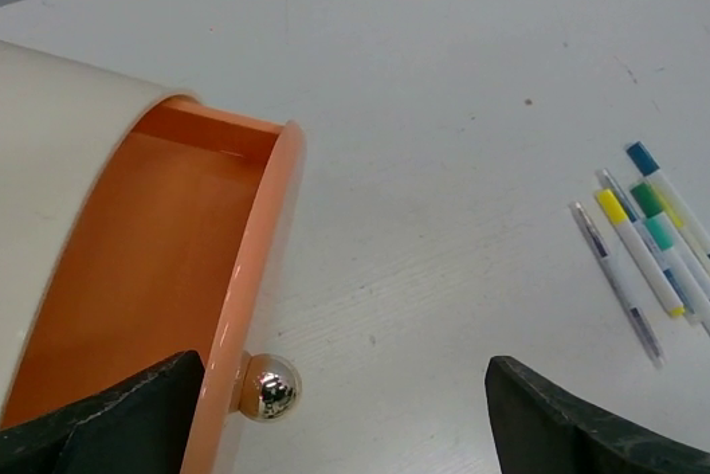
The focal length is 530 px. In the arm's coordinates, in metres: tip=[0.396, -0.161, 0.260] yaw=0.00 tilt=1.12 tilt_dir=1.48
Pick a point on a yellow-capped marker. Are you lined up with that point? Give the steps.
Yellow-capped marker: pixel (632, 241)
Going straight down, the gripper lands at: (294, 405)
Gap right in the image ≈ 0.282 m
Gap up in the image ≈ 0.140 m
Image right, in the arm's axes = (cos(yaw), sin(yaw)) = (cos(0.00), sin(0.00)) = (1.000, 0.000)
Image up, in the arm's axes = (-sin(yaw), cos(yaw)) = (0.000, 1.000)
Move = gap right × image right + gap up × image up = 0.282 × (1.000, 0.000) + 0.140 × (0.000, 1.000) = (0.282, 0.140) m
Goal = tip + move = (0.396, -0.161) + (0.282, 0.140) = (0.678, -0.021) m
Distance to move = √(0.282² + 0.140²) = 0.315 m
Lined up (within 0.02 m)? 0.315 ≥ 0.02, so no
